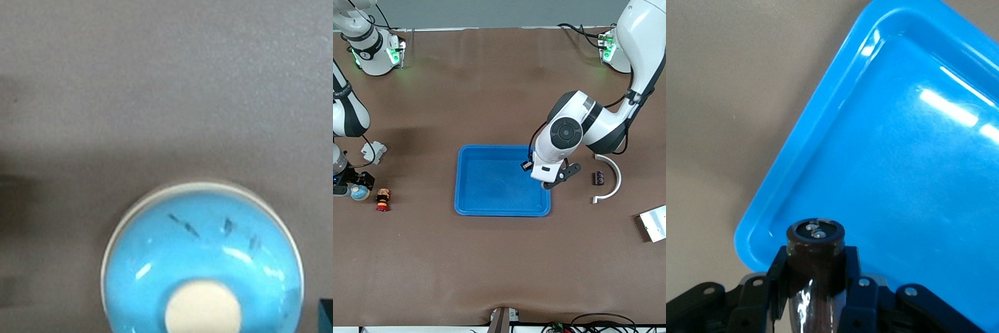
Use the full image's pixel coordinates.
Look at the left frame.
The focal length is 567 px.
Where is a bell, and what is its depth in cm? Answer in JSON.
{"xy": [205, 288], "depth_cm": 15.1}
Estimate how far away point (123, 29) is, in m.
0.189
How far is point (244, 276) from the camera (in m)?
0.155
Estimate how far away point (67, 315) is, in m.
0.187
